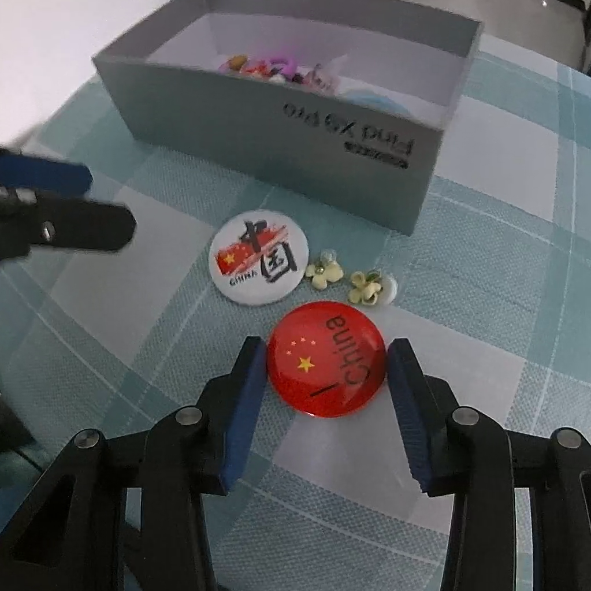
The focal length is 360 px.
Input: Scanning the photo bottom row first and moving up, which gets encountered earlier, the white badge at x=260, y=254 or the red round badge at x=327, y=353?
Output: The red round badge.
Input: If held right in front of the wrist camera, which would block more of the view, the white badge at x=260, y=254 or the grey box at x=365, y=160?
Output: The grey box.
